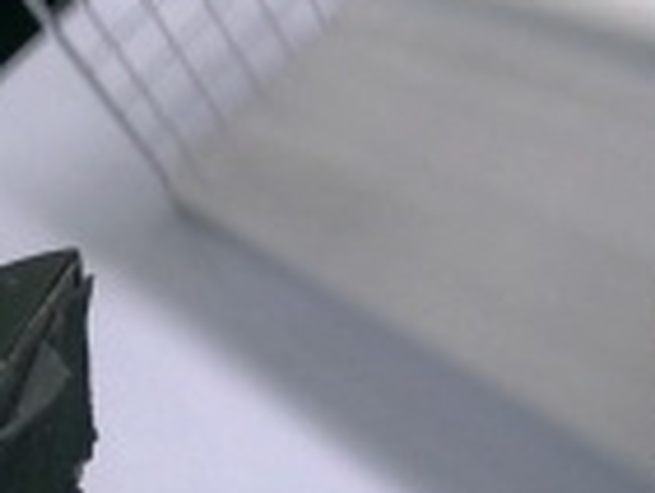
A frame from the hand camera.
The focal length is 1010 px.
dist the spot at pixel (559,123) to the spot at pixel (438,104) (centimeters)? approximately 5.7 centimetres
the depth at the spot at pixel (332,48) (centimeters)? approximately 49.4 centimetres
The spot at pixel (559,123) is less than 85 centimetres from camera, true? yes
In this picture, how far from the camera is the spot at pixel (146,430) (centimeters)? approximately 41.5 centimetres
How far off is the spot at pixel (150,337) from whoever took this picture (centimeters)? approximately 44.5 centimetres
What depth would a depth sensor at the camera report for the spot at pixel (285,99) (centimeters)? approximately 48.5 centimetres
